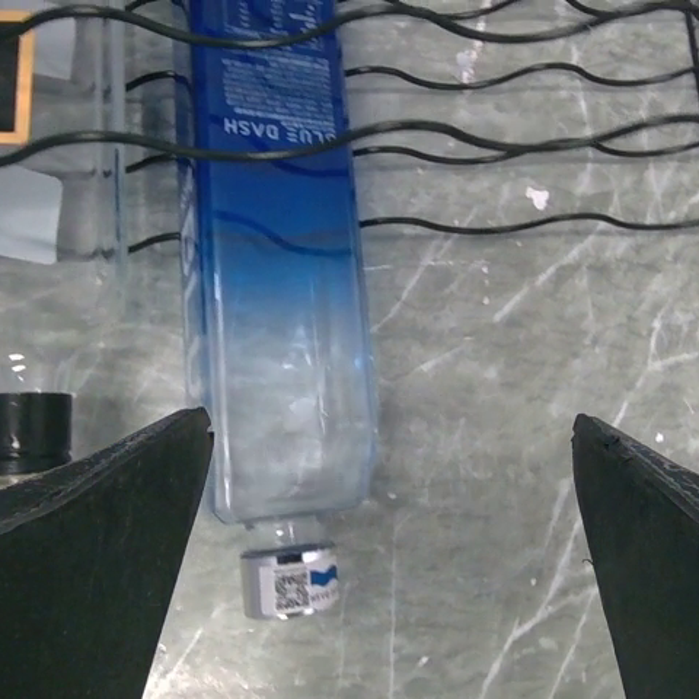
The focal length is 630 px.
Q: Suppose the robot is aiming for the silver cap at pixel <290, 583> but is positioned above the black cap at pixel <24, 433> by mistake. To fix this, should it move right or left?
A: Right
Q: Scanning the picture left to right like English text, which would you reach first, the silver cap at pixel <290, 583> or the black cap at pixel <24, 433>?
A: The black cap
